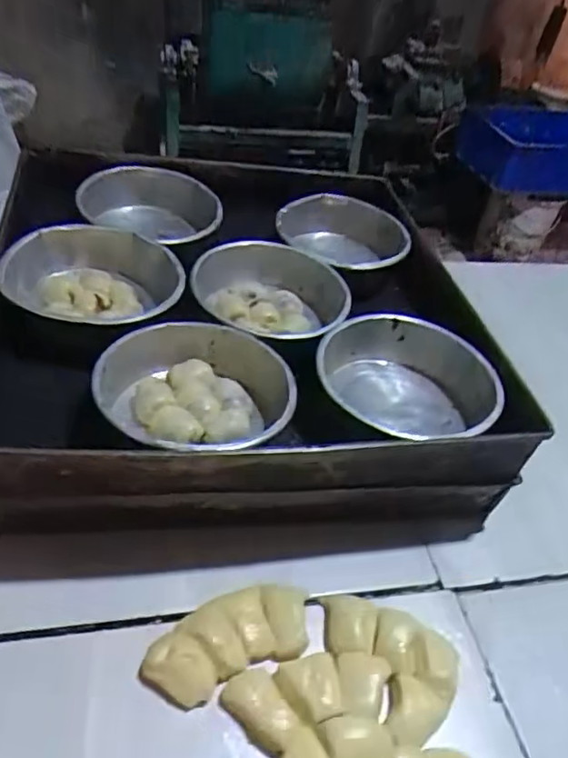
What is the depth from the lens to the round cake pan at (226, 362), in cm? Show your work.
Opposite edges: (90, 386), (296, 386)
True span across the view ≈ 16.5 cm
Apparent span = 296 − 90 = 206 px
Focal length ≈ 600 px
Distance from the camera = focal length × true span / apparent span = 600 × 16.5 / 206 = 48.1 cm
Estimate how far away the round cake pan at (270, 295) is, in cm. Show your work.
Opposite edges: (194, 263), (347, 317)
True span across the view ≈ 16.5 cm
Apparent span = √((347 − 194)² + (317 − 263)²) = 162 px
Distance from the camera = focal length × true span / apparent span = 600 × 16.5 / 162 = 61.1 cm
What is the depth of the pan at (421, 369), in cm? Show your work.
Opposite edges: (320, 341), (501, 414)
True span across the view ≈ 17.5 cm
Apparent span = √((501 − 320)² + (414 − 341)²) = 195 px
Distance from the camera = focal length × true span / apparent span = 600 × 17.5 / 195 = 53.8 cm
